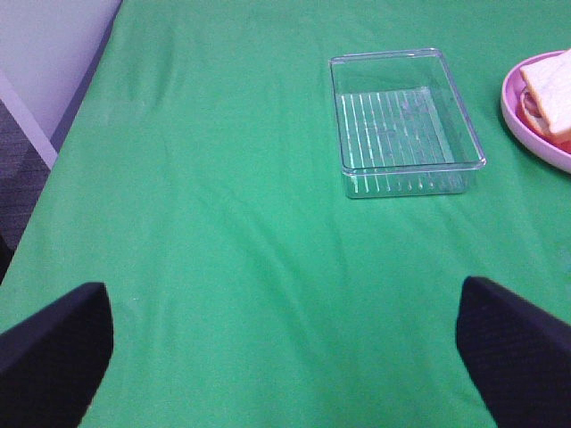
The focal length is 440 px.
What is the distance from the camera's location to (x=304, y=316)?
1.241ft

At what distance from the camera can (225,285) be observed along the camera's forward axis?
0.402 meters

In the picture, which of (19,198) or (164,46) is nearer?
(164,46)

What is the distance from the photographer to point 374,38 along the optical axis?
2.110 feet

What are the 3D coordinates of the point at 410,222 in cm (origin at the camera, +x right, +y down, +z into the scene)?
(12.5, 2.8, 43.3)

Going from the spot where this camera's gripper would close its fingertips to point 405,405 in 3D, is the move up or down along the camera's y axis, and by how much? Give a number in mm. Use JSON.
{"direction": "down", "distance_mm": 124}

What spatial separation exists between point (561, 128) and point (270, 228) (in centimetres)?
31.8

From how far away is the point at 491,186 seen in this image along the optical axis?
0.454 m

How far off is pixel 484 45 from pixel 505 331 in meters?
0.609

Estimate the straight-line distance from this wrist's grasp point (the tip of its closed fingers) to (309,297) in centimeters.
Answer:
27.5

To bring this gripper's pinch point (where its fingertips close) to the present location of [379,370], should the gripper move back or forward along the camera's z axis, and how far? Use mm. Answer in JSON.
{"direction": "forward", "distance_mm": 225}

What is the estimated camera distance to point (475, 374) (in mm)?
113

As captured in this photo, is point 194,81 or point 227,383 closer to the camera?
point 227,383

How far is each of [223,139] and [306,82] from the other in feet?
0.478

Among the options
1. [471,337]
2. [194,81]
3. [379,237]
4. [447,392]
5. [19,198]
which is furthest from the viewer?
[19,198]

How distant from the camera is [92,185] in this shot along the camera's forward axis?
49.4cm

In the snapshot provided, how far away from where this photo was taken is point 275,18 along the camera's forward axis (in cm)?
70.2

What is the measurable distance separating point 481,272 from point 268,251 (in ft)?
0.633

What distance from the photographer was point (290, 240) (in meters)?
0.428

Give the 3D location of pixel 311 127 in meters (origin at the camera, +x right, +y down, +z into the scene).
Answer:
(0.034, -0.080, 0.530)

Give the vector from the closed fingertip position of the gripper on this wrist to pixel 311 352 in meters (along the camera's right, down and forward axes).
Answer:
(0.023, 0.096, 0.237)

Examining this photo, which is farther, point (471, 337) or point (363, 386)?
point (363, 386)

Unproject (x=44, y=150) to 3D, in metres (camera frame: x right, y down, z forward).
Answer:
(-0.325, -0.060, 0.604)

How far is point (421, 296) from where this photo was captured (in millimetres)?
382

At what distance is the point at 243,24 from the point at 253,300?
0.474 metres

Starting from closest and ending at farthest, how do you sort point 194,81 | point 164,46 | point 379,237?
point 379,237 → point 194,81 → point 164,46

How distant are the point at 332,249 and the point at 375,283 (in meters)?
0.051
